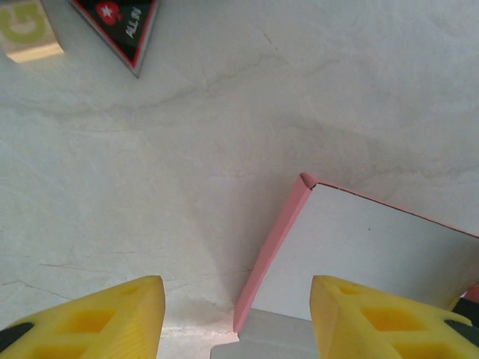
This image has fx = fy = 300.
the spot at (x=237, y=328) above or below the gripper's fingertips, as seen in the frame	below
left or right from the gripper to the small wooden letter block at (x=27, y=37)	left
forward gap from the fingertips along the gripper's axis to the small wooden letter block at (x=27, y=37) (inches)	5.2
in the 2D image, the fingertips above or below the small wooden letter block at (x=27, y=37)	below
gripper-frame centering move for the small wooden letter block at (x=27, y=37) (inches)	left by 5.1, then up by 2.9
